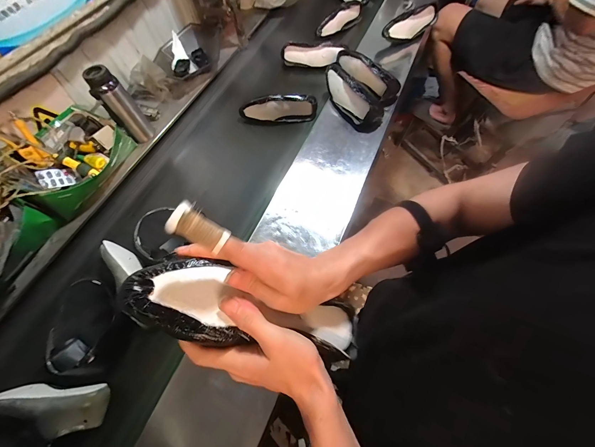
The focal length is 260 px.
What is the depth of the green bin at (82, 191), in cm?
79.3
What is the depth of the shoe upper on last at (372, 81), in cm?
95.1
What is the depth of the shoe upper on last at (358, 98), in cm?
93.0
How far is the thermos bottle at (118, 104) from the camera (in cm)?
80.8
